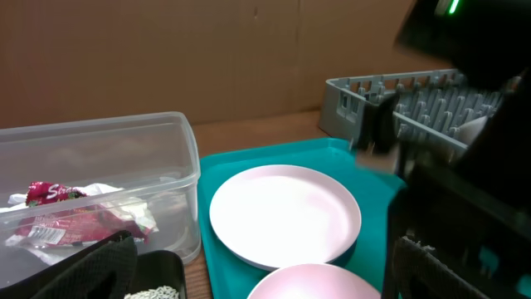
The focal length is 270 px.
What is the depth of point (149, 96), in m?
0.549
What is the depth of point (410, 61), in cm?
73.7
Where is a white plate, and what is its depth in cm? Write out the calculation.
Position in the image: (286, 215)
Edges: (212, 225), (356, 206)
Size in pixels = sqrt((356 - 212)**2 + (225 - 206)**2) = 145 px
Actual size ~ 18.3 cm
Depth = focal length * actual size / size in pixels = 270 * 18.3 / 145 = 34.1 cm
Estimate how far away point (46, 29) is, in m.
0.445
